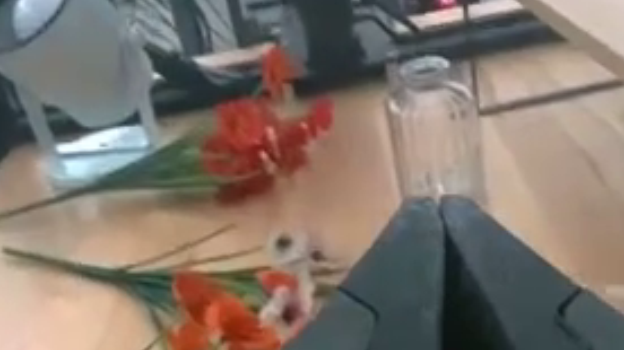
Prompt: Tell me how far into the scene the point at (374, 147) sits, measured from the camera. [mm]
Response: 592 millimetres

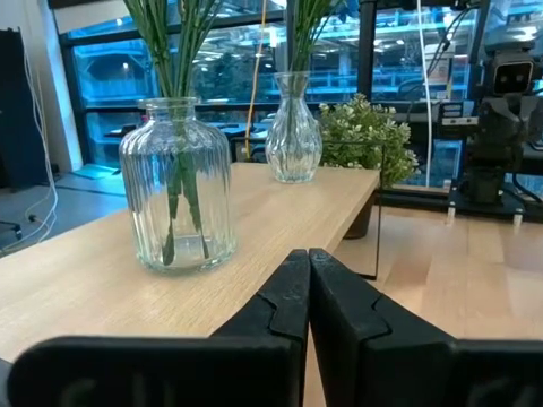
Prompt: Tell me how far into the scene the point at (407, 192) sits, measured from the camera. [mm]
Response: 786 millimetres

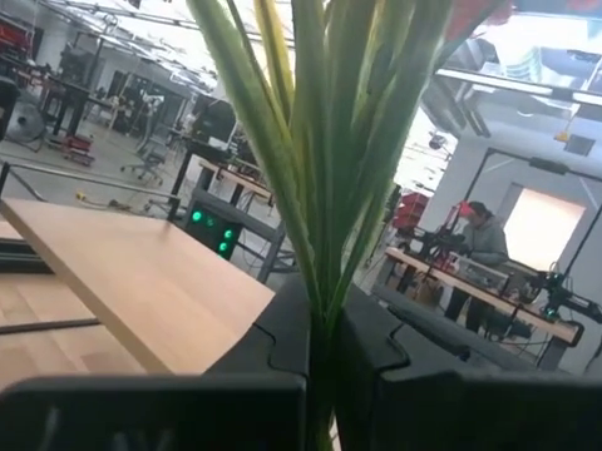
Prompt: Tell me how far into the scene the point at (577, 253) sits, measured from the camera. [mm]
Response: 3307 millimetres

